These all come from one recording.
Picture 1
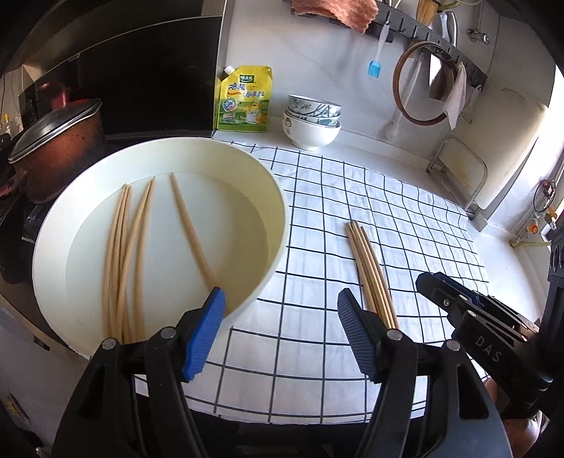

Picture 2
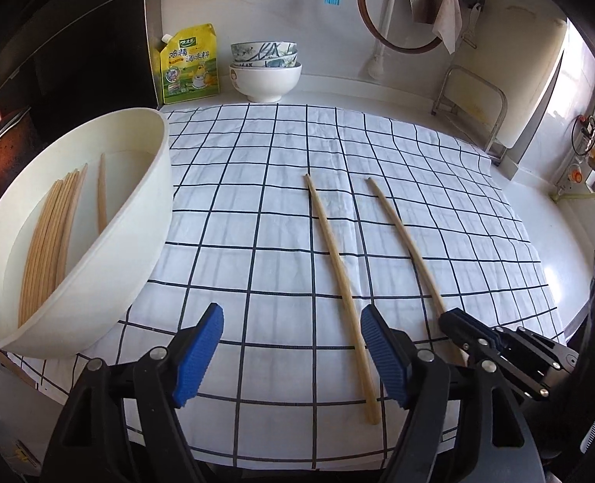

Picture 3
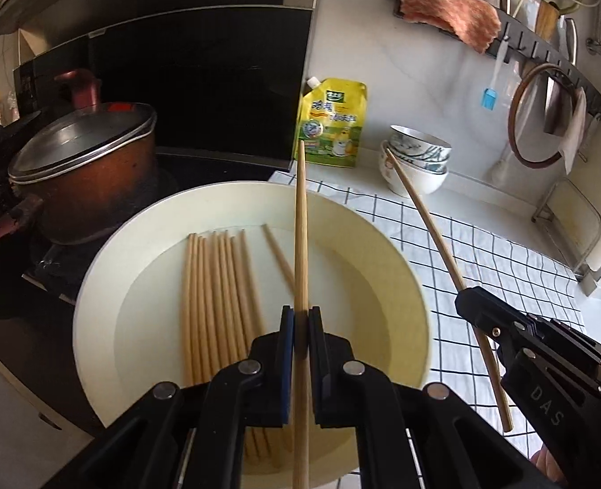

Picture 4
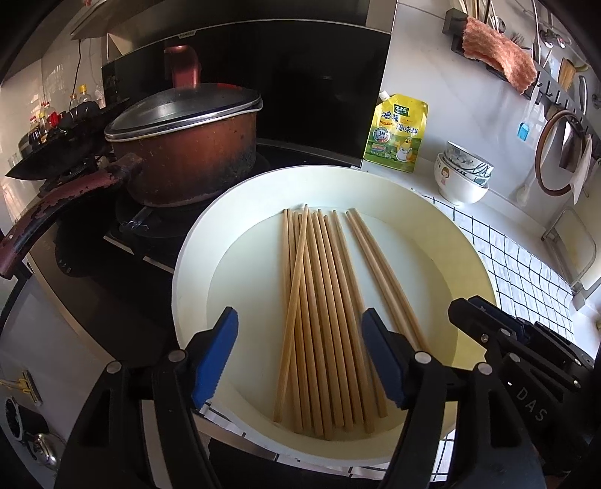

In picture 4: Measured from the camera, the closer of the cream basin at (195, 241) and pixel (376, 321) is pixel (376, 321).
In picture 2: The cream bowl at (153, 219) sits 14 centimeters from the camera.
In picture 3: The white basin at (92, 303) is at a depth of 17 centimeters.
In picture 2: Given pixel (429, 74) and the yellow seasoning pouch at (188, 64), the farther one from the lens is pixel (429, 74).
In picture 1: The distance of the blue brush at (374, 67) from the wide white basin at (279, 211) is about 43 centimeters.
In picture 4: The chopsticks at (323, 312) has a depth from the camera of 20 centimeters.
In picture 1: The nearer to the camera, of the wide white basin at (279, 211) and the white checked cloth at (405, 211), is the wide white basin.
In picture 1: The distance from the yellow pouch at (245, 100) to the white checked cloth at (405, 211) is 45 centimeters.
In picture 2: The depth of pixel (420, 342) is 15 centimeters.
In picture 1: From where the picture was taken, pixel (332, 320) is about 22 centimeters away.
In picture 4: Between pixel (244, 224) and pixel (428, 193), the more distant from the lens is pixel (428, 193).
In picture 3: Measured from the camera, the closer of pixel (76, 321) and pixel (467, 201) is pixel (76, 321).
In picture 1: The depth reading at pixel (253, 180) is 26 centimeters.
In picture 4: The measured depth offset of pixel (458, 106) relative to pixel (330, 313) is 15 centimeters.
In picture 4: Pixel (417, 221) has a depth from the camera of 26 centimeters.
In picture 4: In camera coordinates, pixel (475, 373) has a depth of 6 centimeters.
